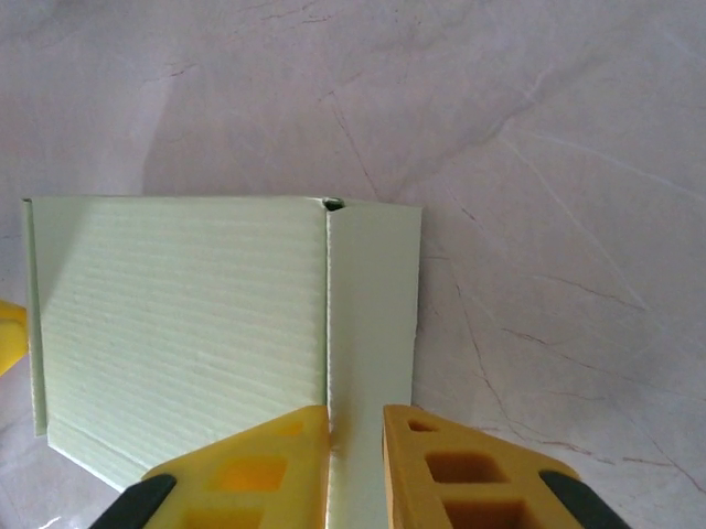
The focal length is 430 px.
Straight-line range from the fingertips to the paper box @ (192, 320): 0.058 metres.
